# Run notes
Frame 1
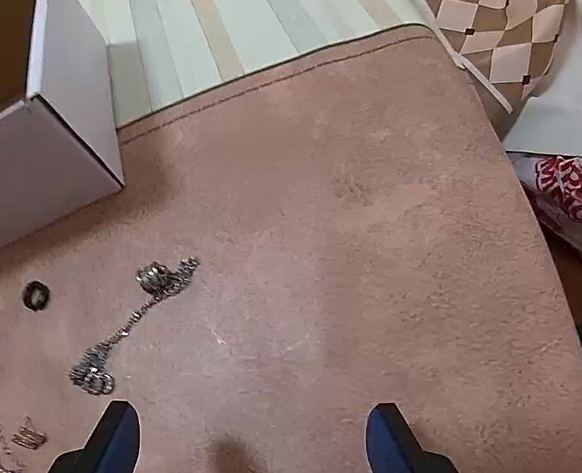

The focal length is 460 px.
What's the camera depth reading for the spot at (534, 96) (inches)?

20.8

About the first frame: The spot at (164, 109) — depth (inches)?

8.4

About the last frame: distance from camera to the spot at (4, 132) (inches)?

5.5

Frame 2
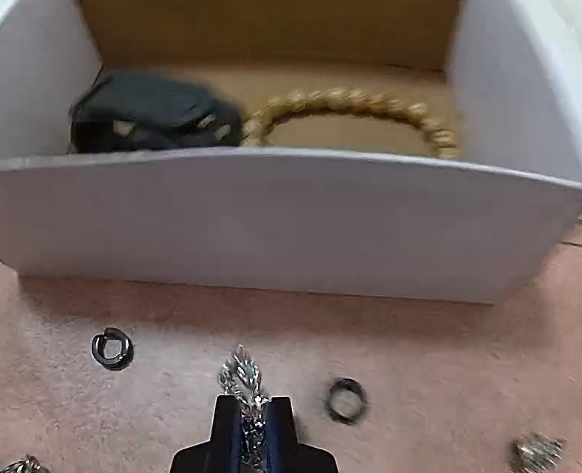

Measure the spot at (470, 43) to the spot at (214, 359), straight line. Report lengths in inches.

6.0

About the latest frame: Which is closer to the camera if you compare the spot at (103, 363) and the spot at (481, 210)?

spot at (481, 210)

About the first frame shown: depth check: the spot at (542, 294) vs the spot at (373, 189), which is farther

spot at (373, 189)

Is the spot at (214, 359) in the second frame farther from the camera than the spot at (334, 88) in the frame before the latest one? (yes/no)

No.

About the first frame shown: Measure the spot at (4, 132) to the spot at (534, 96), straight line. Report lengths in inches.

23.5

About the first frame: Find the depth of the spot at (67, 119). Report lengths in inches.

6.0

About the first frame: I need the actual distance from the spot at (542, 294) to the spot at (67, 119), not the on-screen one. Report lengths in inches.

7.4

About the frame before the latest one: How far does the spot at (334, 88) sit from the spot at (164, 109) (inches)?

3.2

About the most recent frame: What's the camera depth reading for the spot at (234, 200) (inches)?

4.0

